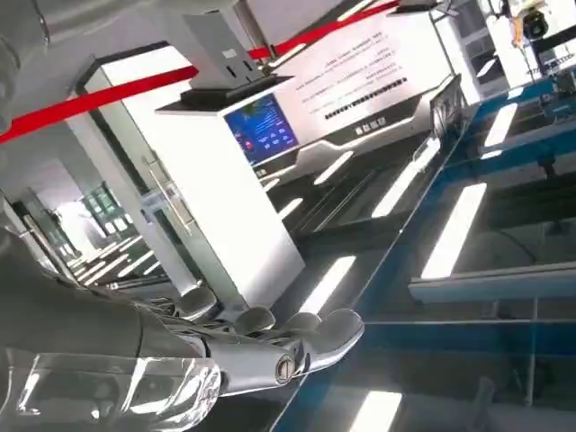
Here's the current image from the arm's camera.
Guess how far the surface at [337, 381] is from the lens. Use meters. 2.400 meters
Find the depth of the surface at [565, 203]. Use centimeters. 329.8 centimeters
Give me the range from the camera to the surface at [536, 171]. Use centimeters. 378.5 centimeters
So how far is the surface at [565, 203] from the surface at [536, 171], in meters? 0.587 meters
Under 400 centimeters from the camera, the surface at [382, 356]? Yep
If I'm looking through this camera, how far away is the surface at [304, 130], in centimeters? 714.7 centimeters
